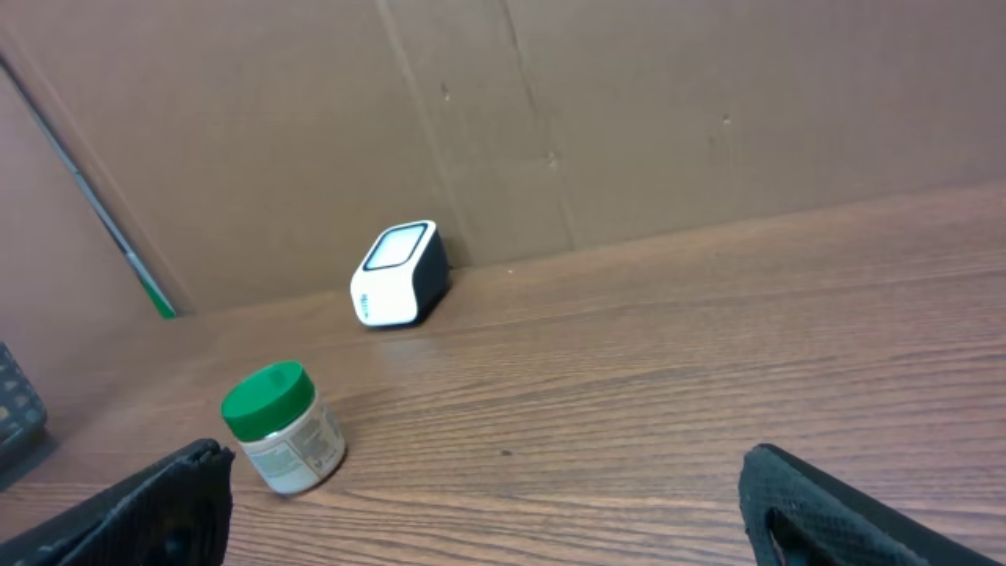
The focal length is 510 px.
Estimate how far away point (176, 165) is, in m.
0.823
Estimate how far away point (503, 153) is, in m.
0.621
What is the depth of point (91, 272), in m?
0.971
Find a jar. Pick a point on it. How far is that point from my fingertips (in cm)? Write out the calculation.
Where the fingertips would meet: at (497, 468), depth ~ 9.5 cm
Jar: at (277, 415), depth ~ 36.7 cm
Forward = object depth - fingertip depth = 36.7 - 9.5 = 27.2 cm
Right of the fingertips ~ -16.0 cm
Down from the fingertips ~ 6.3 cm
Straight-line distance = sqrt(forward**2 + right**2 + down**2) = sqrt(27.2**2 + (-16.0)**2 + 6.3**2) = 32.2 cm
